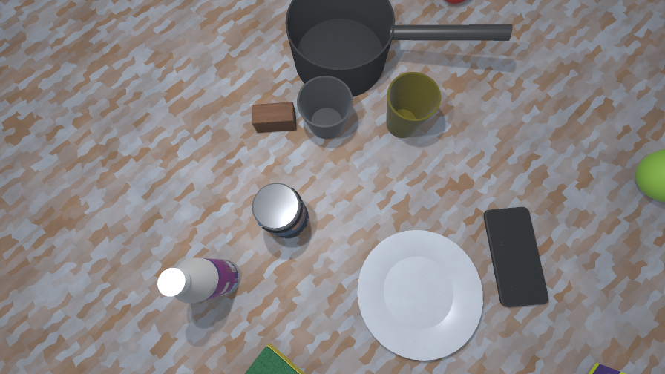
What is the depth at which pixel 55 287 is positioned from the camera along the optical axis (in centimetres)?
53.7

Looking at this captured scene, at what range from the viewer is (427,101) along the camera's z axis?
535 millimetres

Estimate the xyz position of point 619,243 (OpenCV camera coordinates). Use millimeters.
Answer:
(452, 89, 537)

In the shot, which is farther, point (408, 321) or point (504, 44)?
point (504, 44)

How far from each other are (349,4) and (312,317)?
529 mm

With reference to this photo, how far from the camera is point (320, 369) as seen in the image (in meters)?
0.503

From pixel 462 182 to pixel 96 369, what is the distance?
0.633 metres

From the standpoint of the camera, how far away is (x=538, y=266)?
52.3 cm

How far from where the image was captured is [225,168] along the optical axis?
57.6cm

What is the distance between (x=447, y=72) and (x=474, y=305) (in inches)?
15.55

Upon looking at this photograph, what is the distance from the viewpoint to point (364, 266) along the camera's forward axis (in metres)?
0.522

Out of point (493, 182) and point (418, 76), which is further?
point (493, 182)

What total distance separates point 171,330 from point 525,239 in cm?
56.3

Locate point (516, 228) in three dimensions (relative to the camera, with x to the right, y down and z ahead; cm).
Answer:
(28.9, 6.5, 53.7)

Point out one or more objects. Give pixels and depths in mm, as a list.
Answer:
- pot (361, 38): 625 mm
- cup (410, 103): 571 mm
- block (274, 117): 550 mm
- jar (280, 211): 442 mm

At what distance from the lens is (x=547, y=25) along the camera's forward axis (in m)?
0.629

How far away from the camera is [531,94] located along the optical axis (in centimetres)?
59.8
